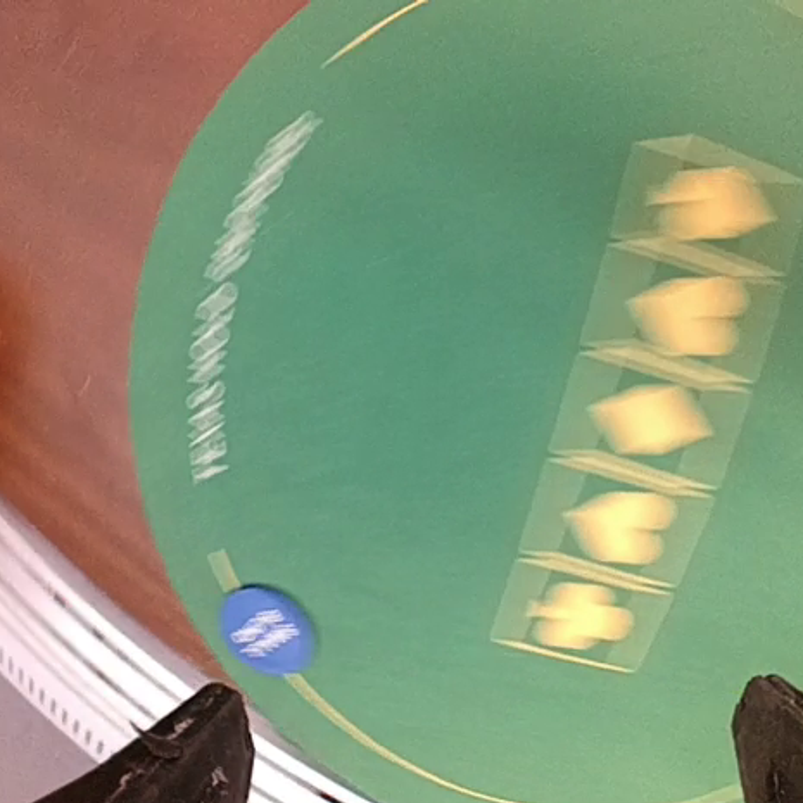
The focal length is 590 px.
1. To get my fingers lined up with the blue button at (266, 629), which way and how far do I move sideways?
Left: 10.4 centimetres
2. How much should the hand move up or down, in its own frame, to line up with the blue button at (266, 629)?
Down: 10.7 centimetres
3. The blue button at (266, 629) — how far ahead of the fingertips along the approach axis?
12.7 centimetres
